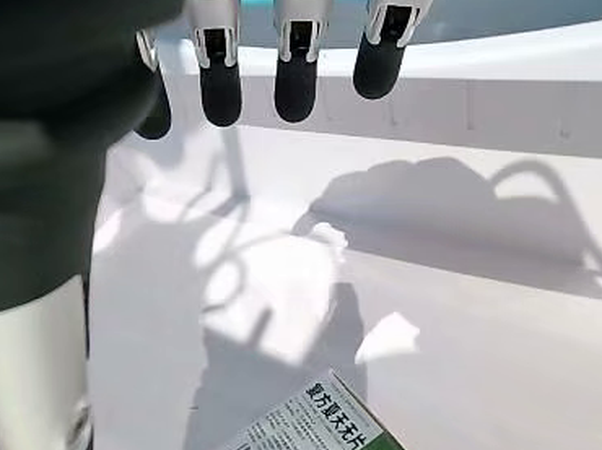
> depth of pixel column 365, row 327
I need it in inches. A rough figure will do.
10
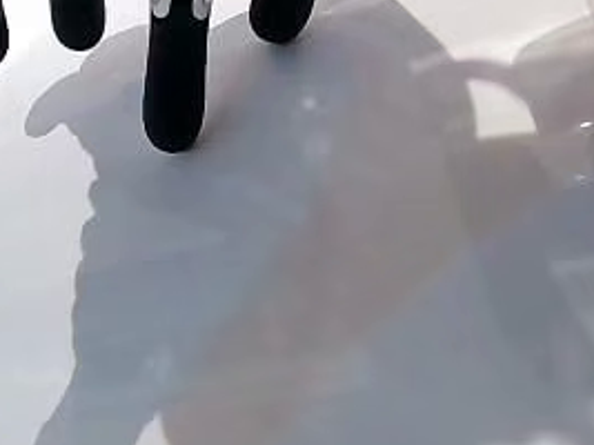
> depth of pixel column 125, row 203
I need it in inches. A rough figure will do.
6
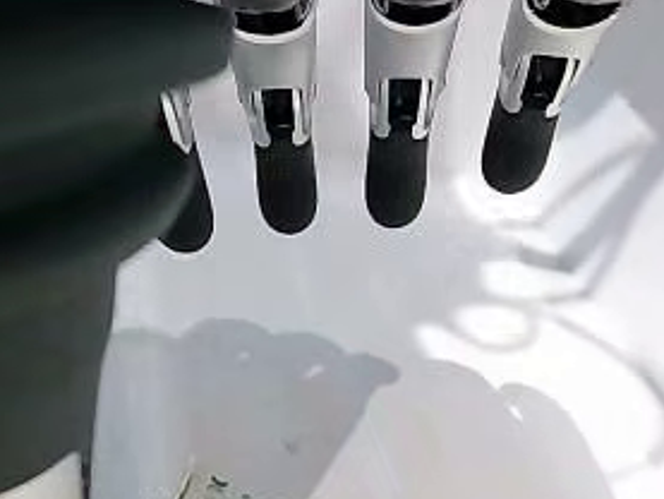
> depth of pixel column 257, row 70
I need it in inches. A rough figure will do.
4
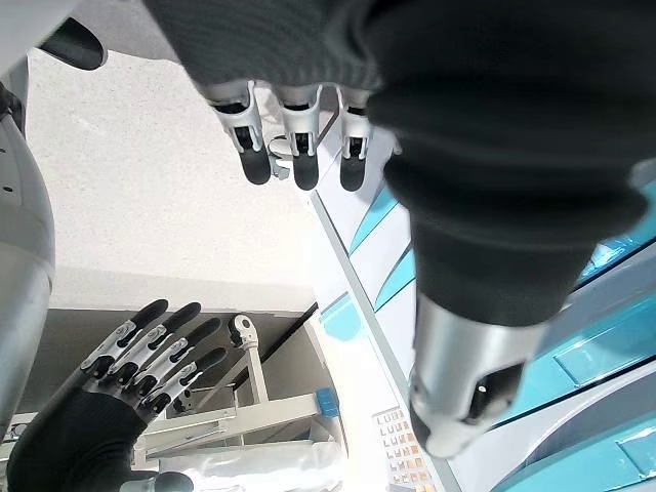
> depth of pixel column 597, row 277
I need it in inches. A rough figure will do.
11
